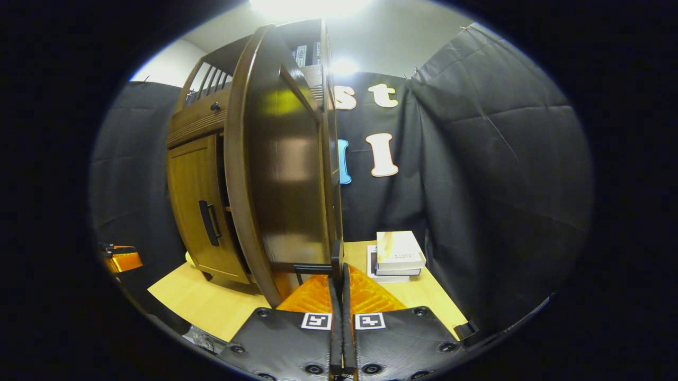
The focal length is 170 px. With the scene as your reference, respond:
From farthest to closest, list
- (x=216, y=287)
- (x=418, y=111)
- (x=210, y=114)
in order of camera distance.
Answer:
(x=418, y=111) → (x=216, y=287) → (x=210, y=114)

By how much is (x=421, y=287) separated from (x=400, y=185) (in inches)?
28.17

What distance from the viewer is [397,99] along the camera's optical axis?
1.043 meters

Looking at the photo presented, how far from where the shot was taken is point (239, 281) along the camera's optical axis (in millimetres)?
427

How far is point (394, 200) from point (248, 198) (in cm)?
101.4

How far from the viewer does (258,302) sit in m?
0.444

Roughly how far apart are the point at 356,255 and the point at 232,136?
74.0cm

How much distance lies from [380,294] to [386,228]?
99.8cm

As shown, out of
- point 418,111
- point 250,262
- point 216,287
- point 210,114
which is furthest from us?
point 418,111

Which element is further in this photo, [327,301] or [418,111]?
[418,111]

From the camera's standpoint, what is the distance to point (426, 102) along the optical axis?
0.908 meters

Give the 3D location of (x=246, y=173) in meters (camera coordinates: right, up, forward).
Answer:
(-0.057, 0.014, 0.091)

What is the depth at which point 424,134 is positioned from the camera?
97.2cm

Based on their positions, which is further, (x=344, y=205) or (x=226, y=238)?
(x=344, y=205)

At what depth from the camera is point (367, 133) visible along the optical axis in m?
1.032

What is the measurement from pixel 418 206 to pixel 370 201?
0.330m

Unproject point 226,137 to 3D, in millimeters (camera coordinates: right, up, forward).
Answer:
(-70, 40, 82)

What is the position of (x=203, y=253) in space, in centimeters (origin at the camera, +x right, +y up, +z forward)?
(-47.0, -22.8, 40.7)

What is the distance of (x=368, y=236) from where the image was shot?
3.378ft

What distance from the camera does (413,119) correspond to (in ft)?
3.299

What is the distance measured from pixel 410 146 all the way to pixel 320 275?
1.110 metres

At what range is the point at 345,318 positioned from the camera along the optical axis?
0.214 ft

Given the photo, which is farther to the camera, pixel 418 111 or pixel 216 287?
pixel 418 111
